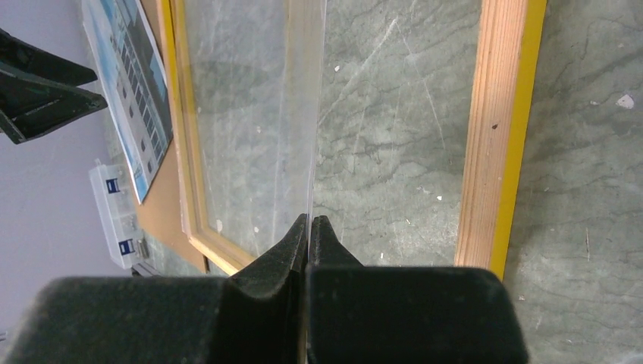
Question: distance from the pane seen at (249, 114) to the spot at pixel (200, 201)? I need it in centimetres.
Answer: 15.6 cm

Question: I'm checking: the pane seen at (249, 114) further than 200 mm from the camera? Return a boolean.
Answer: true

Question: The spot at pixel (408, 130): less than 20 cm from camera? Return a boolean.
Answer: true

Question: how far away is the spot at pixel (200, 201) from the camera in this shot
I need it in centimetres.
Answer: 38.1 cm

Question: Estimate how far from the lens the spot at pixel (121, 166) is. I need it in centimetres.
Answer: 63.5 cm

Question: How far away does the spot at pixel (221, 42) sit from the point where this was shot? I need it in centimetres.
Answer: 28.6 cm

